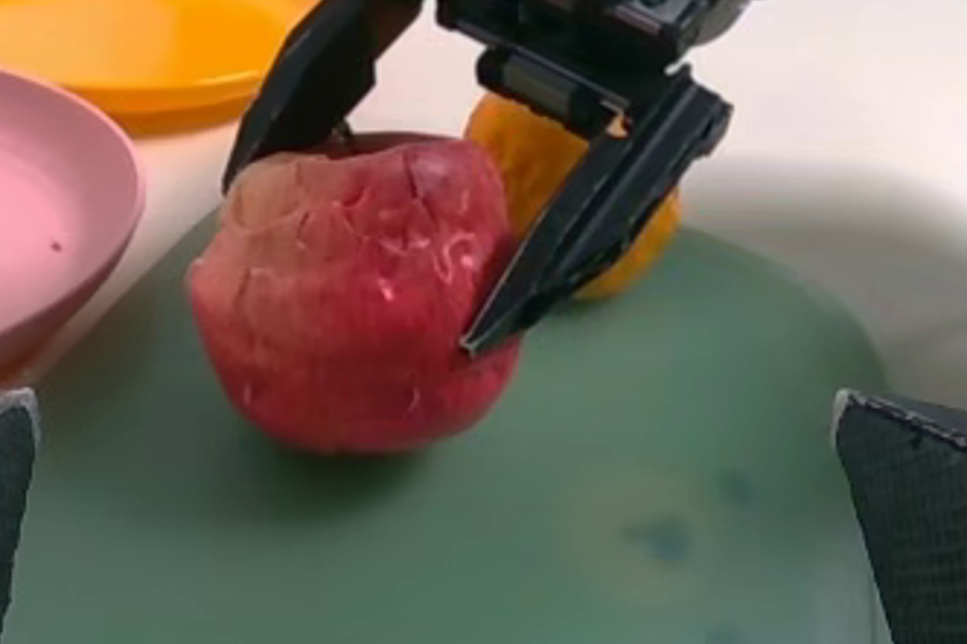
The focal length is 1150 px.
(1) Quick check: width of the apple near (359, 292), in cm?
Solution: 6.5cm
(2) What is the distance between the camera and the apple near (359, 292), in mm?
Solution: 228mm
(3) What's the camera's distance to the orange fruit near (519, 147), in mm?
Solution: 315mm
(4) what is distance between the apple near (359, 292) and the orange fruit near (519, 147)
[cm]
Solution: 10.8cm
